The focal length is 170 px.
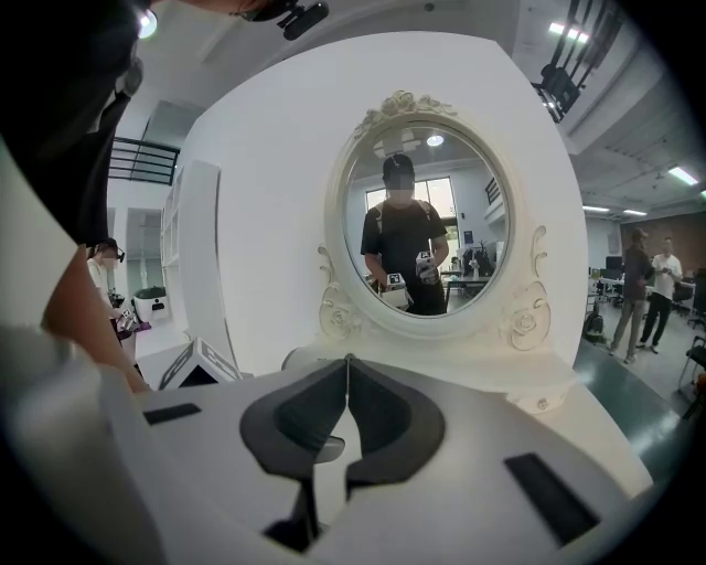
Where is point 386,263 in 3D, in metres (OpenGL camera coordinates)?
(0.095, 0.041, -0.455)

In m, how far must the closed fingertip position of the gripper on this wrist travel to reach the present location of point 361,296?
0.36

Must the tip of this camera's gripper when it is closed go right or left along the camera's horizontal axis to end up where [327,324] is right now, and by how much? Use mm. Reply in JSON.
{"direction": "left", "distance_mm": 76}

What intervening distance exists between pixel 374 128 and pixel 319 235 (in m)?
0.37

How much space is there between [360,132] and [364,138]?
2.3cm

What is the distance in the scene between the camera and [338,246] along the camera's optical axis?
481mm

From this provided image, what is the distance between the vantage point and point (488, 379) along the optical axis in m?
0.26

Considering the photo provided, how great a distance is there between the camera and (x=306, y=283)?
1.833ft

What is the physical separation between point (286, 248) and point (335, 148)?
388 millimetres

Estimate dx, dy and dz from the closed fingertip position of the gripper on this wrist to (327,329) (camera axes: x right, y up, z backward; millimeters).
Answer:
(-76, -116, -422)

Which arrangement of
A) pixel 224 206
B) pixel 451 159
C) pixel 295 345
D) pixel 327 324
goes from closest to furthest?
pixel 451 159
pixel 327 324
pixel 295 345
pixel 224 206

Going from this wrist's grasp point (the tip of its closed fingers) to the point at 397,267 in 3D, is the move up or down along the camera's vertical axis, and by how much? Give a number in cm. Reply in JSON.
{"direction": "up", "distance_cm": 8.2}

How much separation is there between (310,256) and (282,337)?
14.87 inches

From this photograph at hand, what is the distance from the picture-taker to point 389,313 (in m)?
0.43

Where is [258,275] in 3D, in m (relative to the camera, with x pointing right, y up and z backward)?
(-0.423, 0.012, -0.692)

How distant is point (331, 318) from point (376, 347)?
165 mm

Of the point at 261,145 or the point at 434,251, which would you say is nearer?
the point at 434,251

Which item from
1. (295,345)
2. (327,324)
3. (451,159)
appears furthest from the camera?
(295,345)

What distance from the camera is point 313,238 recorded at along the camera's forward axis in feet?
1.72

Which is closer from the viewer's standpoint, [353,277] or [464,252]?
[464,252]

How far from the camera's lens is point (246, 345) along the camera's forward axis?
2.758 feet

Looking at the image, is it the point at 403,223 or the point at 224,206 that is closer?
the point at 403,223

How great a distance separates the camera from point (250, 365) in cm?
85.6

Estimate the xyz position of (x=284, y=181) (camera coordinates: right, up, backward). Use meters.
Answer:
(-0.267, 0.378, -0.571)

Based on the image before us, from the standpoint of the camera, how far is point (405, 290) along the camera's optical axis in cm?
44.0

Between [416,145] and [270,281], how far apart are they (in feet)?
2.31

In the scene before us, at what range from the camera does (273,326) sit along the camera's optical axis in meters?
0.68
